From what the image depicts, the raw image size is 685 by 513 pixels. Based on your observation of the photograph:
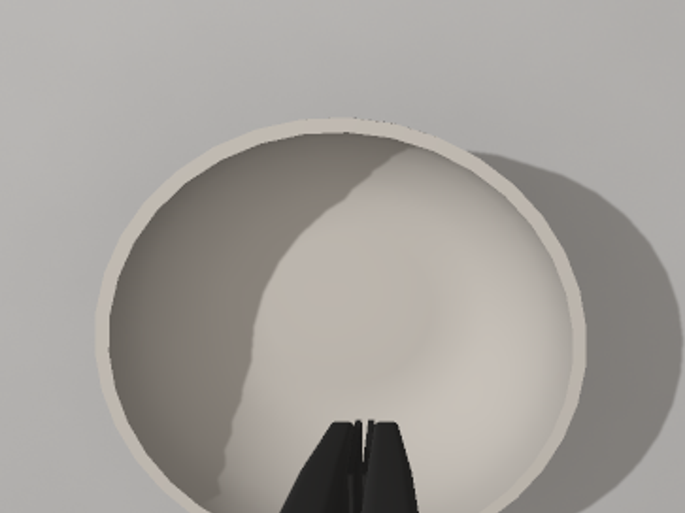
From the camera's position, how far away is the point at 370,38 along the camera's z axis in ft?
0.683

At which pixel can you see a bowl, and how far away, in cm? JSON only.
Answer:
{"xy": [338, 323], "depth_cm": 22.9}

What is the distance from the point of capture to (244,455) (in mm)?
230

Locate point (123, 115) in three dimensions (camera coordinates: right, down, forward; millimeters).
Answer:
(-51, -33, 218)

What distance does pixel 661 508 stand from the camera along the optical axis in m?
0.246

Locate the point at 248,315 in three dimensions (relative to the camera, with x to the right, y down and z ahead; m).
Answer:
(-0.023, 0.015, 0.229)

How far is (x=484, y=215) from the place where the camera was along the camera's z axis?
207mm

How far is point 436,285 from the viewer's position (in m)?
0.224

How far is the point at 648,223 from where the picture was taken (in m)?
0.219

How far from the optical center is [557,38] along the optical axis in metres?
0.205

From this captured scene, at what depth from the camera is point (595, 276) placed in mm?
224
